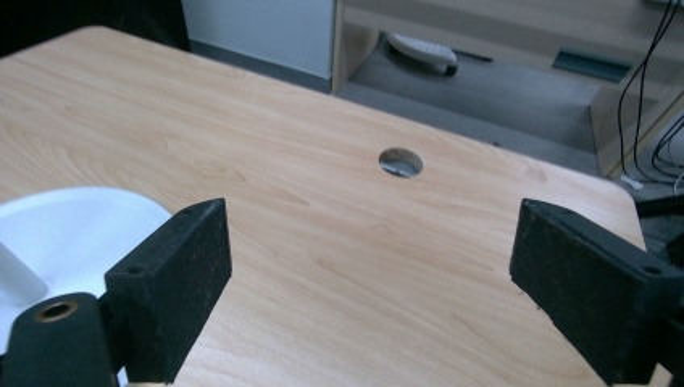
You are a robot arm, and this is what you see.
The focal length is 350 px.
estimated depth of pixel (50, 247) - 10.8 in.
distance pixel (50, 247) to pixel (205, 37) - 66.1 in.
shallower of pixel (250, 291) and pixel (171, 300) - Pixel (171, 300).
d_depth(pixel (205, 37), pixel (575, 226)) - 63.5 in.
camera-to-pixel (276, 168) distance - 14.6 in.
pixel (171, 300) → pixel (250, 291) length - 8.5 in.
depth of pixel (118, 192) - 12.5 in.
